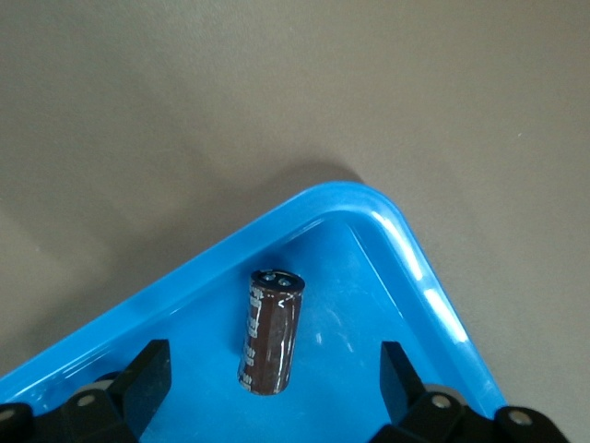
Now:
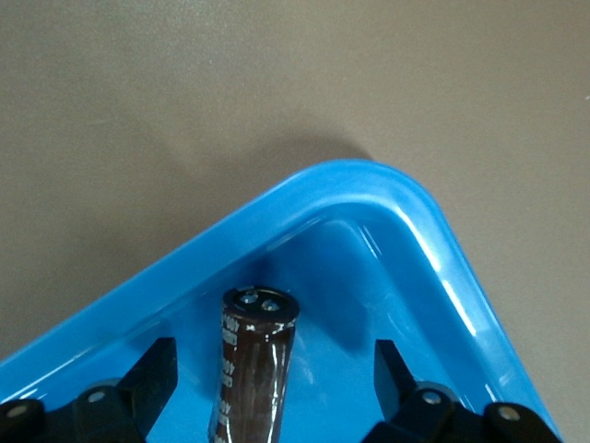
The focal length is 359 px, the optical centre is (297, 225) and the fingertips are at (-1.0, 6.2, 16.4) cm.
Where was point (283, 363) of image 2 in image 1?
[292, 322]
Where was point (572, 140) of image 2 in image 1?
[509, 166]
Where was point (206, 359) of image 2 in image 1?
[236, 321]
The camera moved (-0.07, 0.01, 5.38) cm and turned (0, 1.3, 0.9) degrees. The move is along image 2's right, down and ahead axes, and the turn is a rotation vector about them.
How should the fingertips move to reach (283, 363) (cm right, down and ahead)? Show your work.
Same point in image 1: (292, 322)
Lens distortion: small
With the camera's turn undone = (292, 322) rotated by (0, -1.3, -0.9) degrees = (285, 322)
Disparity in y = 322 - 363 = -41 px
Pixels from centre = 322 - 225 = 97 px
Depth = (focal length × move down - pixels from centre × move ahead) / disparity = (359 × 0.01 - 97 × 5.38) / (-41) = (3.59 - 521.86) / (-41) = -518.27 / (-41) = 12.6 cm
Right of the camera = (x - centre x) × depth / focal length = (283 - 297) × 12.6 / 359 = -0.5 cm
Down from the camera = (y - centre y) × depth / focal length = (363 - 225) × 12.6 / 359 = 4.8 cm
From the fingertips = (right, down, depth) - fingertips = (-0.5, 4.8, 12.6) - (-1.0, 6.2, 16.4) = (0.5, -1.4, -3.8) cm
Would closing now pinch that exact spot? maybe
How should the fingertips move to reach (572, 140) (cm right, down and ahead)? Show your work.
Same point in image 1: (509, 166)
Lens distortion: small
With the camera's turn undone = (509, 166) rotated by (0, -1.3, -0.9) degrees = (497, 164)
Disparity in x = 497 - 572 = -75 px
Pixels from centre = 497 - 297 = 200 px
Depth = (focal length × move right - pixels from centre × move ahead) / disparity = (359 × (-0.07) - 200 × 5.38) / (-75) = (-25.13 - 1076) / (-75) = -1101.13 / (-75) = 14.7 cm
Right of the camera ≈ 11.4 cm
Down from the camera ≈ -3.5 cm
From the fingertips = (right, down, depth) - fingertips = (11.4, -3.5, 14.7) - (-1.0, 6.2, 16.4) = (12.4, -9.7, -1.7) cm
Would closing now pinch that exact spot? no
